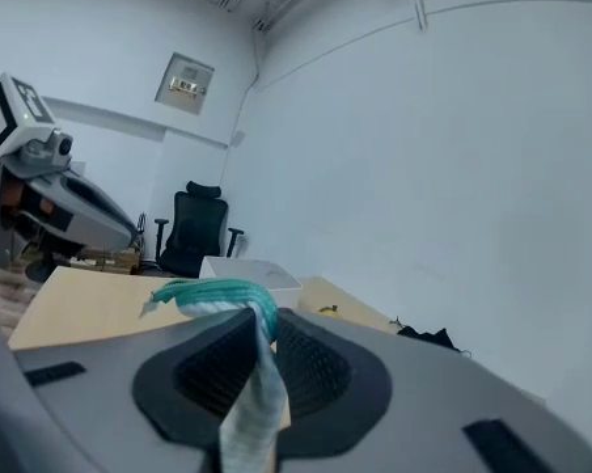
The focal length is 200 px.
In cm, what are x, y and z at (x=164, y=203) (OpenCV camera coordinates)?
(-125.9, -29.6, 163.5)

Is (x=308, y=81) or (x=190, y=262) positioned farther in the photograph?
(x=190, y=262)

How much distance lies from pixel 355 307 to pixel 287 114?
1.28 meters

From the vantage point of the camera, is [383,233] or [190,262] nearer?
[383,233]

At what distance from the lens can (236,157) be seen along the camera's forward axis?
1.78 metres

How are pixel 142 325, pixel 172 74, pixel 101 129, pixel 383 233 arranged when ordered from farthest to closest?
pixel 172 74, pixel 101 129, pixel 383 233, pixel 142 325

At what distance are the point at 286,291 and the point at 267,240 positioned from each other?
2.597ft

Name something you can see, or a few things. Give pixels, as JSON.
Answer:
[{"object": "pouch fabric", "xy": [244, 410]}]

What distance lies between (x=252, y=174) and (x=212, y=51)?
55.82 inches

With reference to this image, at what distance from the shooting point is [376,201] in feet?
2.54

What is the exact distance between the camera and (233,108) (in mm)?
1718

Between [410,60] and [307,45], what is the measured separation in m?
0.97

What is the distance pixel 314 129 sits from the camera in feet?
3.46

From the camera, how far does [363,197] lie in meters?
0.82

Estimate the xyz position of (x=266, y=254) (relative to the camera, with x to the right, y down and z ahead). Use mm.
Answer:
(-191, 122, 1293)

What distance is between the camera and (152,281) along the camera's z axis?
1.540 ft

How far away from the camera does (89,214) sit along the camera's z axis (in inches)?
4.20

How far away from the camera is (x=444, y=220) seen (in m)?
0.59
